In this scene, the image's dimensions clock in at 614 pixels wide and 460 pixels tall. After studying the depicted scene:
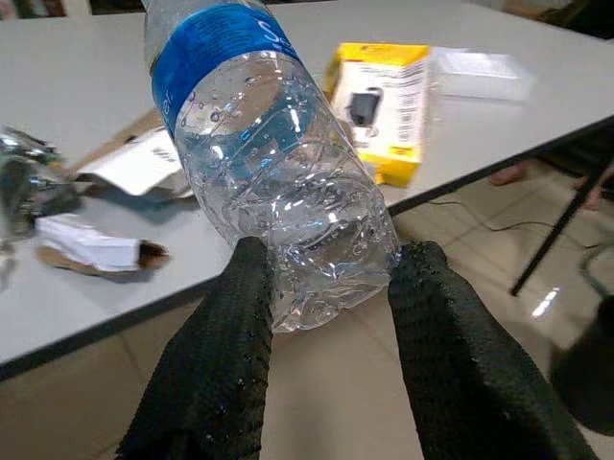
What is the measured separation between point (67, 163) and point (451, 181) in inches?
13.85

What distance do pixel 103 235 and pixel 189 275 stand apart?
0.06 m

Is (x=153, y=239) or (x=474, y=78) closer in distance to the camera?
(x=153, y=239)

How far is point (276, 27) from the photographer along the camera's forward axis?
0.440ft

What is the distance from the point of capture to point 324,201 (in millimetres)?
102

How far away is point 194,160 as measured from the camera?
0.385 feet

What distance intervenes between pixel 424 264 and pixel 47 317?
0.750ft

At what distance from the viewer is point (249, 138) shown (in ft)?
0.36

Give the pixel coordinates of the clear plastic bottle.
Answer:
(272, 200)

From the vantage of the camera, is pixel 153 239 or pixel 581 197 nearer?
pixel 153 239

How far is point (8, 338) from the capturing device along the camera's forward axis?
8.37 inches

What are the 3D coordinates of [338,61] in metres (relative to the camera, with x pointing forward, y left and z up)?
(0.409, -0.032, 0.175)

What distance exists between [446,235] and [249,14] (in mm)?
1231

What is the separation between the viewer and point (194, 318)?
7.1 cm

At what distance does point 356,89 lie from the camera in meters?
0.40

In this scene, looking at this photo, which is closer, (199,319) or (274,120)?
(199,319)

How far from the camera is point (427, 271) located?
0.09 m

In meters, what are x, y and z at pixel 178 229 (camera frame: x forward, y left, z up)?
(0.291, 0.097, -0.002)
